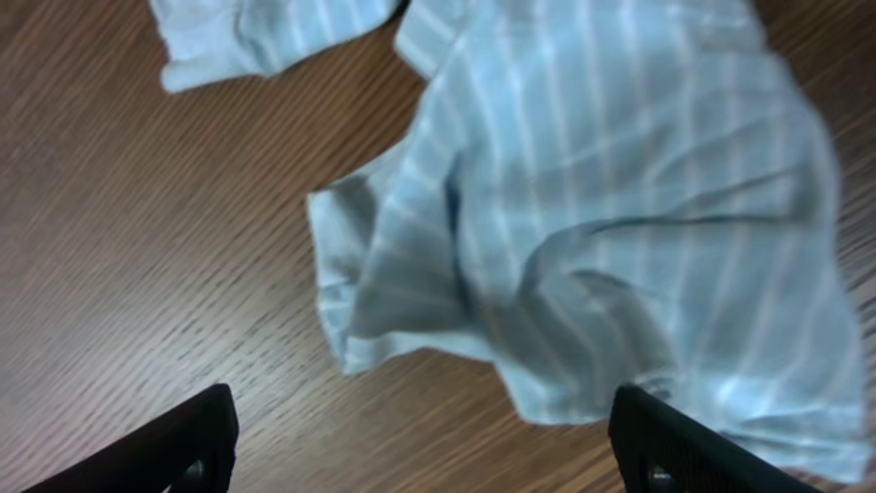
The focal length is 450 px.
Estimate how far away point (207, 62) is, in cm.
14.7
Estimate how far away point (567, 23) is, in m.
0.105
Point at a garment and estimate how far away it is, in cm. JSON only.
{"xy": [579, 240], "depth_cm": 12.0}
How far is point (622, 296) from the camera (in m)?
0.117
